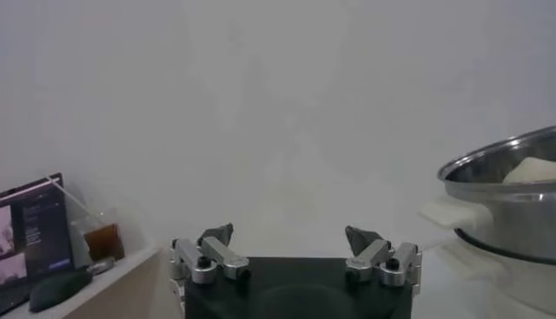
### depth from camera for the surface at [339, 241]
approx. 67.8 cm

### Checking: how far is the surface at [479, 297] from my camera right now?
approx. 45.1 cm

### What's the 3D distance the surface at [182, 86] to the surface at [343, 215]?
approx. 49.2 cm

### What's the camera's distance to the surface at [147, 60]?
approx. 69.1 cm

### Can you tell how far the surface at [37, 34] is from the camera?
approx. 71.1 cm

